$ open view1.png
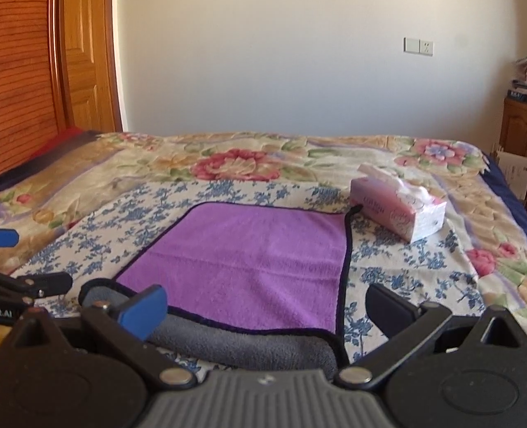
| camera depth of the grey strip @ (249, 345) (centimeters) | 26.0 |
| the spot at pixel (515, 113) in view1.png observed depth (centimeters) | 119.6 |
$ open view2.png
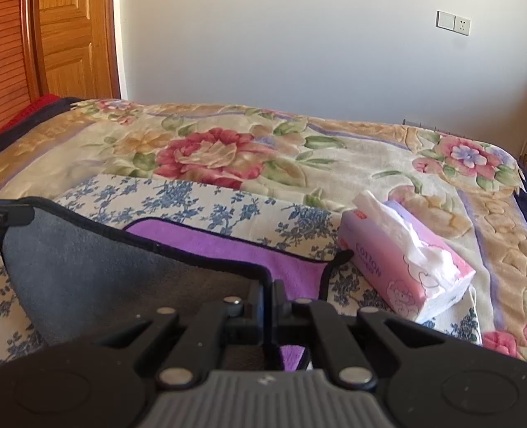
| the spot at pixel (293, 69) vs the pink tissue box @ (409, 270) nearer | pink tissue box @ (409, 270) |
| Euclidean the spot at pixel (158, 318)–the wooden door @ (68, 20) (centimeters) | 189.4 |
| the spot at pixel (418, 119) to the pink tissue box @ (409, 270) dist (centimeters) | 137.9 |
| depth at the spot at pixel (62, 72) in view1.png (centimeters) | 86.9 |
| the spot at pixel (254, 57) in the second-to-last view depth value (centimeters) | 162.1 |
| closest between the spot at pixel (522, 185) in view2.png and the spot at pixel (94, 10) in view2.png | spot at pixel (522, 185) in view2.png |
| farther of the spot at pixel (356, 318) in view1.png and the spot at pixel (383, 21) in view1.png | spot at pixel (383, 21) in view1.png |
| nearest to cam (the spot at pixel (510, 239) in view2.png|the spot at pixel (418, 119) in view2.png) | spot at pixel (510, 239) in view2.png |
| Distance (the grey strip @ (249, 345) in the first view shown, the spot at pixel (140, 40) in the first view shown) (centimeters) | 210.1 |
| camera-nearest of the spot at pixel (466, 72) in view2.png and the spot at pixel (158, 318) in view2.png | spot at pixel (158, 318) in view2.png |
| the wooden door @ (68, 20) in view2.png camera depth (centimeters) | 118.3 |
